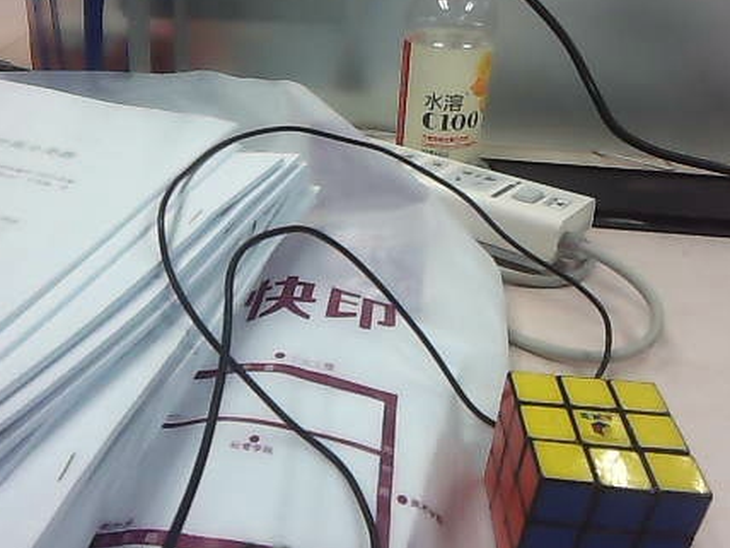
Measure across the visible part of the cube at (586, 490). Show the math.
Real span ≈ 8.3 cm
Edge pixels: (487, 483), (710, 500)
Span in pixels = √((710 − 487)² + (500 − 483)²) = 224 px
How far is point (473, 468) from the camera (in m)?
0.325
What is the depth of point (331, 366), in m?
0.338
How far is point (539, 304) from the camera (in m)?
0.456
